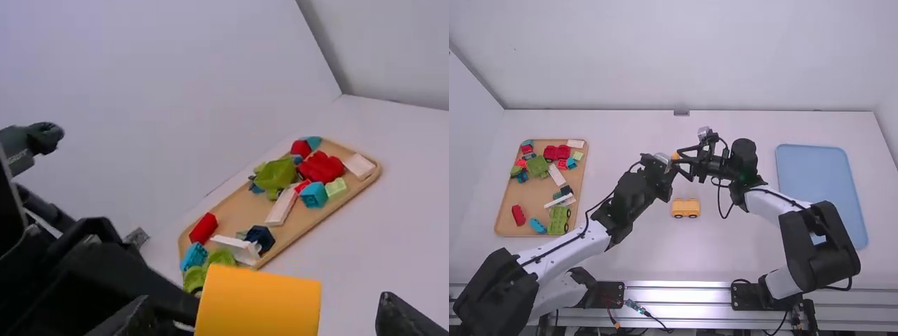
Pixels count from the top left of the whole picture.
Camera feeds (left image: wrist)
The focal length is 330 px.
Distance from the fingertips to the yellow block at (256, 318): 1.1 centimetres.
